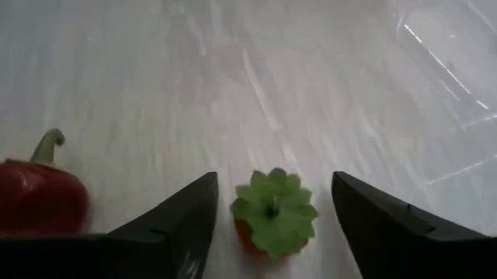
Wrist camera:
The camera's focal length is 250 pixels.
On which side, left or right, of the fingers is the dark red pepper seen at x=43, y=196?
left
